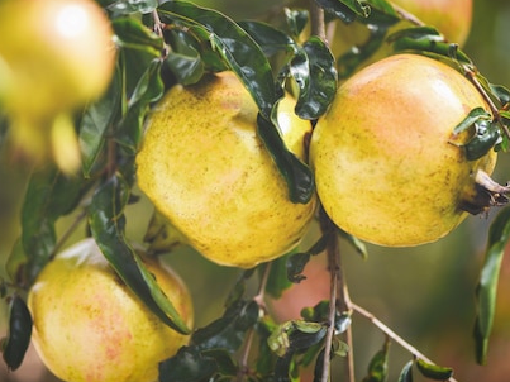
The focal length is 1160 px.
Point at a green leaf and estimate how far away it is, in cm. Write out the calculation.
Pixel: (492, 276)
Edges: (477, 362), (508, 205)
Size in pixels = √((508 − 477)² + (362 − 205)²) = 160 px
Actual size ≈ 6.2 cm
Depth = focal length × actual size / size in pixels = 1160 × 6.2 / 160 = 45.0 cm
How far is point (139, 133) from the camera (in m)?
0.492
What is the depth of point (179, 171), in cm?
49.0
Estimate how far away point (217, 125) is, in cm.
48.7
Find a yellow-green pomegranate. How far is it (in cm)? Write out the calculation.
Pixel: (223, 171)
Edges: (175, 87), (268, 259)
Size in pixels = √((268 − 175)² + (259 − 87)²) = 196 px
Actual size ≈ 8.3 cm
Depth = focal length × actual size / size in pixels = 1160 × 8.3 / 196 = 49.1 cm
